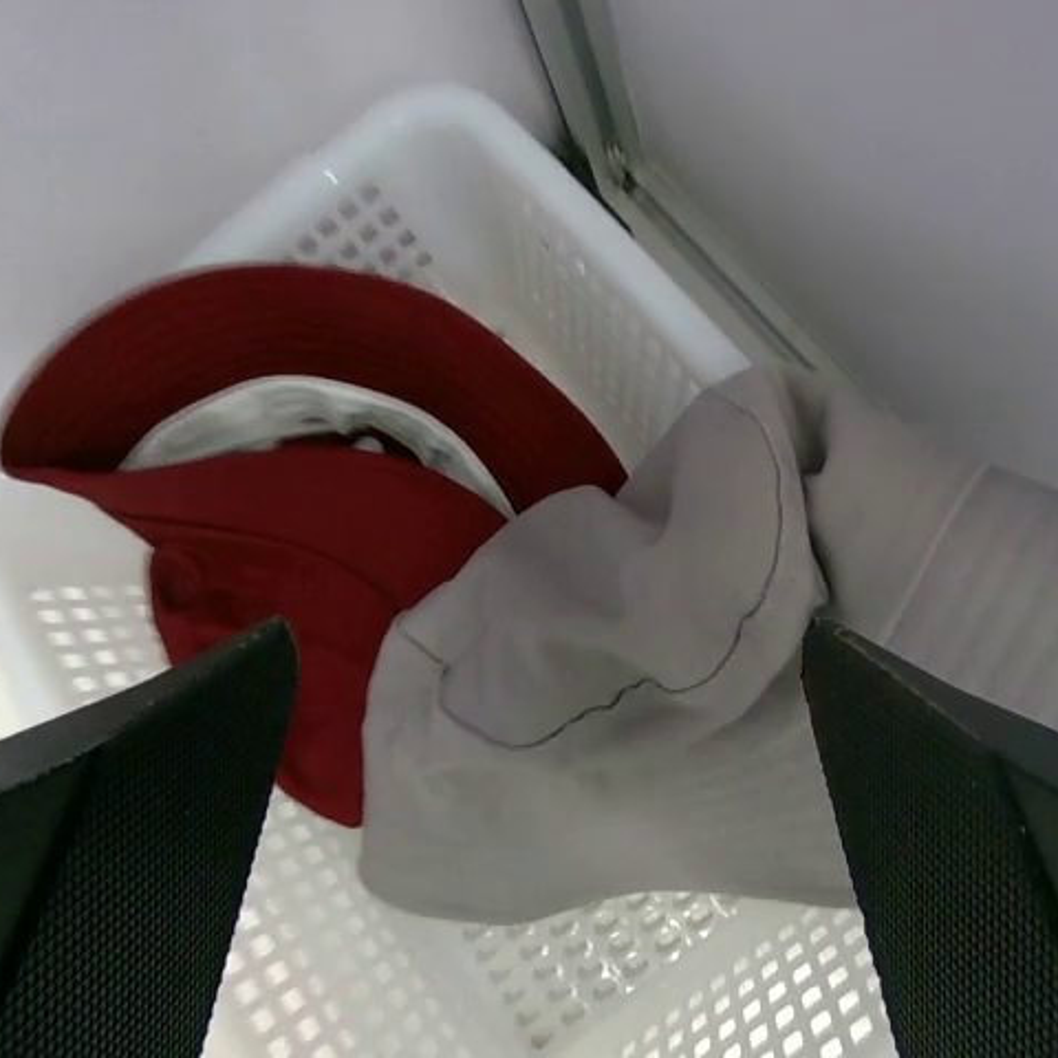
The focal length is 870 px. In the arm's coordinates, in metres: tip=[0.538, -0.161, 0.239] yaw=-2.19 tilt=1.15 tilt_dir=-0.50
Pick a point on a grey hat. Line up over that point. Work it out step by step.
Grey hat: at (605, 686)
Where the gripper would land: (644, 677)
Gap right in the picture ≈ -0.012 m
Gap up in the picture ≈ -0.001 m
Picture right, in the arm's axes = (cos(yaw), sin(yaw)) = (cos(-2.19), sin(-2.19)) = (-0.580, -0.814)
Picture up, in the arm's axes = (-sin(yaw), cos(yaw)) = (0.814, -0.580)
Move = gap right · picture right + gap up · picture up = -0.012 · (-0.580, -0.814) + (-0.001) · (0.814, -0.580) = (0.006, 0.010) m
Target = tip + move = (0.538, -0.161) + (0.006, 0.010) = (0.544, -0.151) m
Length of the move = √(0.006² + 0.010²) = 0.012 m
Lined up before the move (within 0.02 m)? 0.012 < 0.02, so yes
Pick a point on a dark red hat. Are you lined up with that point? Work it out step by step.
Dark red hat: at (287, 516)
Where the gripper would land: (644, 677)
Gap right in the picture ≈ -0.141 m
Gap up in the picture ≈ 0.067 m
Picture right, in the arm's axes = (cos(yaw), sin(yaw)) = (cos(-2.19), sin(-2.19)) = (-0.580, -0.814)
Picture up, in the arm's axes = (-sin(yaw), cos(yaw)) = (0.814, -0.580)
Move = gap right · picture right + gap up · picture up = -0.141 · (-0.580, -0.814) + 0.067 · (0.814, -0.580) = (0.136, 0.076) m
Target = tip + move = (0.538, -0.161) + (0.136, 0.076) = (0.674, -0.085) m
Length of the move = √(0.136² + 0.076²) = 0.156 m
Lined up (within 0.02 m)? 0.156 ≥ 0.02, so no
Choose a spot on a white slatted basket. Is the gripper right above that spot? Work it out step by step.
White slatted basket: at (439, 155)
Where the gripper would land: (644, 677)
Gap right in the picture ≈ -0.076 m
Gap up in the picture ≈ 0.199 m
Picture right, in the arm's axes = (cos(yaw), sin(yaw)) = (cos(-2.19), sin(-2.19)) = (-0.580, -0.814)
Picture up, in the arm's axes = (-sin(yaw), cos(yaw)) = (0.814, -0.580)
Move = gap right · picture right + gap up · picture up = -0.076 · (-0.580, -0.814) + 0.199 · (0.814, -0.580) = (0.206, -0.054) m
Target = tip + move = (0.538, -0.161) + (0.206, -0.054) = (0.744, -0.215) m
Length of the move = √(0.206² + (-0.054)²) = 0.213 m
Lined up (within 0.02 m)? 0.213 ≥ 0.02, so no
